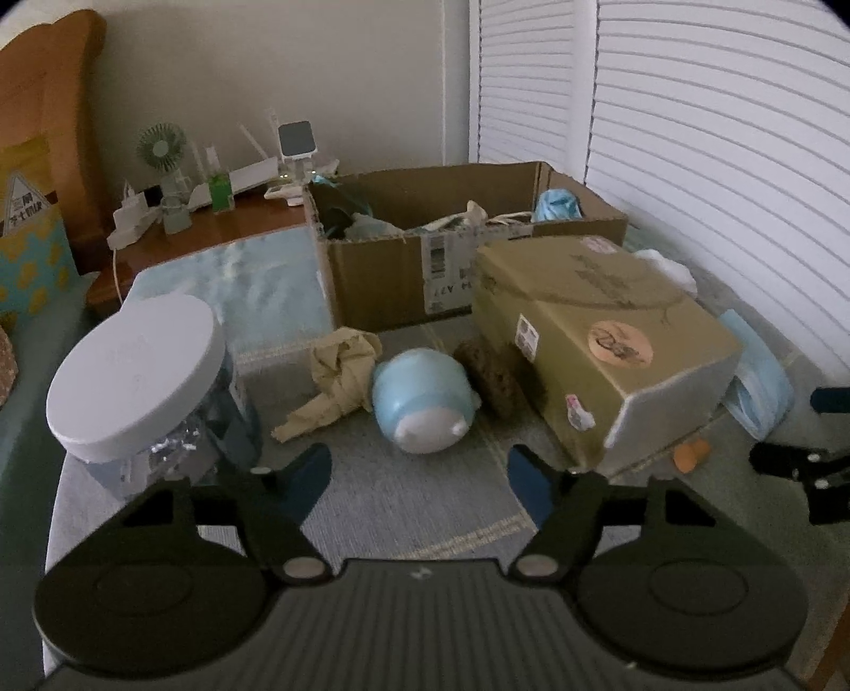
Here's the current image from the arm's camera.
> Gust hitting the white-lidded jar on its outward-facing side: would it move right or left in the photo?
right
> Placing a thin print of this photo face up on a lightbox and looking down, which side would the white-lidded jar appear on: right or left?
left
